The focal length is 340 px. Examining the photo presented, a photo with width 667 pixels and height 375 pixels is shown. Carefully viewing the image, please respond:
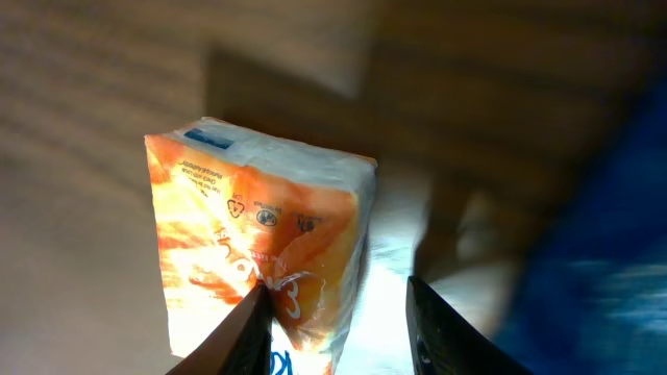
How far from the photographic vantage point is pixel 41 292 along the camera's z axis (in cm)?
17.0

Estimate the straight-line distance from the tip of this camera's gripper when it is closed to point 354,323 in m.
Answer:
0.03

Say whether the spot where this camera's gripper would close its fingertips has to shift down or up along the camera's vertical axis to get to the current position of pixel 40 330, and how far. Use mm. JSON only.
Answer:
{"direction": "down", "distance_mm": 45}

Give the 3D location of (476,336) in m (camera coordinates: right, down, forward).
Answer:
(0.027, 0.028, 0.062)

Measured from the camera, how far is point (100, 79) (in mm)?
110

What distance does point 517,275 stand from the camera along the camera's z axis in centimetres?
9.2

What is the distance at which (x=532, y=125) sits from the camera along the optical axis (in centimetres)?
7.8

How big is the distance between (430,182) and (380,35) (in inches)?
1.53

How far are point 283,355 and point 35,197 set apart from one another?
129mm

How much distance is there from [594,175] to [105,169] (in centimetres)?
15.1

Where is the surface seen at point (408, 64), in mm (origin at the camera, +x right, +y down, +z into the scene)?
(19, -29, 81)

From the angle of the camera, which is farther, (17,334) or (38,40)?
(17,334)

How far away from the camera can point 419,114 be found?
0.08 m

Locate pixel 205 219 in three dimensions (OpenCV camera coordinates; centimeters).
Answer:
(-3.2, 0.9, 8.7)

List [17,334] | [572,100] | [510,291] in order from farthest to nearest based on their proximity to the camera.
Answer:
1. [17,334]
2. [510,291]
3. [572,100]

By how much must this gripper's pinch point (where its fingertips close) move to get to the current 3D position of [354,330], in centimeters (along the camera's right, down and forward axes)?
(0.9, 1.5, 2.2)

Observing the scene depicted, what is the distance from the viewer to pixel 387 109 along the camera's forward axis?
0.282 ft

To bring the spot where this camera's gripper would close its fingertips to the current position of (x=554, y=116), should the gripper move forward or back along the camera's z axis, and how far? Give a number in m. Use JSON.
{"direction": "back", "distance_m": 0.019}

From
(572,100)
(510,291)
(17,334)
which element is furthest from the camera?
(17,334)

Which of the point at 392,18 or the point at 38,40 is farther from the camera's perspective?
the point at 38,40

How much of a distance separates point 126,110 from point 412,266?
0.342ft

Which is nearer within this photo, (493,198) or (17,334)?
(493,198)

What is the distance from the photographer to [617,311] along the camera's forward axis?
8.7cm

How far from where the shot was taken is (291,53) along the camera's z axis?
0.288ft

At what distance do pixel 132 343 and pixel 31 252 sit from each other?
64 mm

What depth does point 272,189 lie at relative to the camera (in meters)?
0.08
